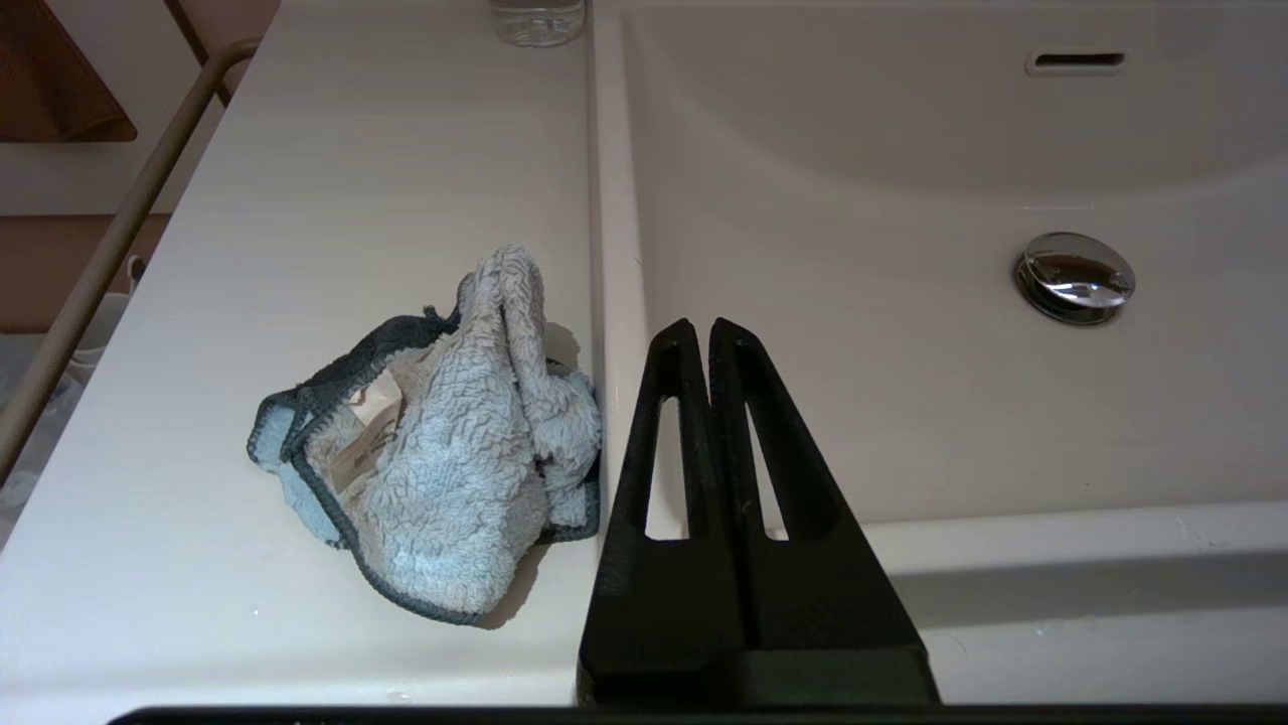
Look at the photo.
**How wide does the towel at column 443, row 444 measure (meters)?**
Edge to edge, the towel at column 443, row 444 spans 0.116 m.

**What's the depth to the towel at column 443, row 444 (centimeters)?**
Along the camera's viewing axis, the towel at column 443, row 444 is 19.8 cm out.

